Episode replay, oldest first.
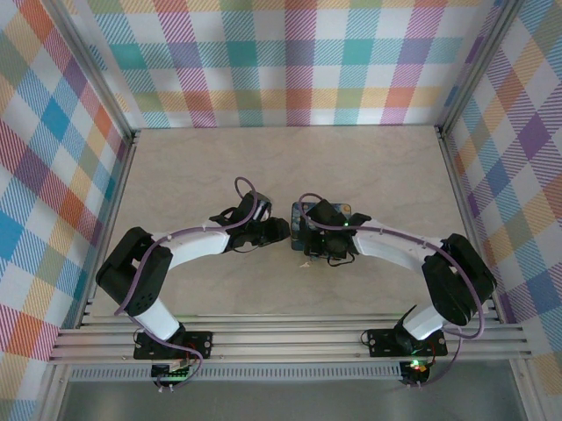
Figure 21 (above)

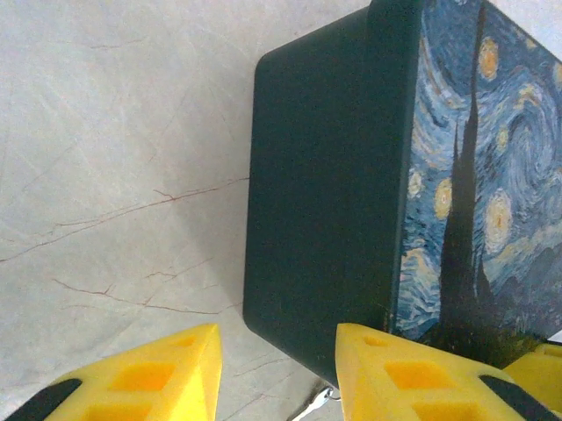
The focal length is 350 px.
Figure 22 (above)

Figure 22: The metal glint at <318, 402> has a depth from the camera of 184 mm.
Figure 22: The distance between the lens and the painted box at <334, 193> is 106 mm.
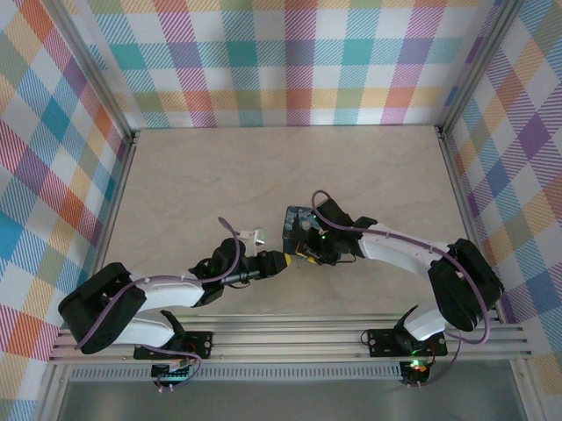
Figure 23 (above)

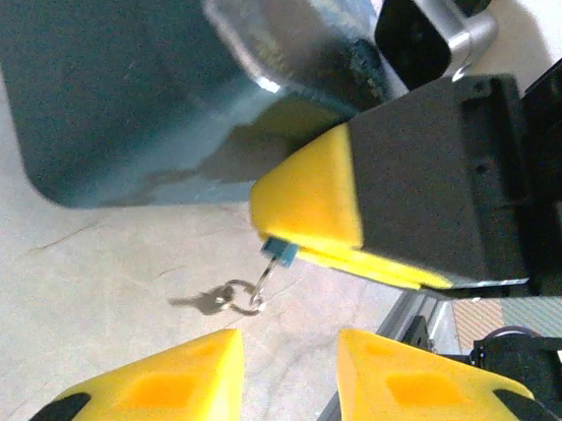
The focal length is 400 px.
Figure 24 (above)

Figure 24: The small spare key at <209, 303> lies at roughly 197 mm from the camera.
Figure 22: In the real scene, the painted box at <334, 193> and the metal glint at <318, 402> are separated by 133 mm, point to point.
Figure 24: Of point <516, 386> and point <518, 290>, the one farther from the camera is point <518, 290>.
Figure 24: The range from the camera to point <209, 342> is 83 mm.
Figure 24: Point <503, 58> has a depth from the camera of 149 mm.
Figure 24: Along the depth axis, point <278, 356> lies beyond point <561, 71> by 132 mm.
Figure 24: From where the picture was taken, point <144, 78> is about 89 mm away.
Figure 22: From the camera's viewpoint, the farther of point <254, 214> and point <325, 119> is point <254, 214>.
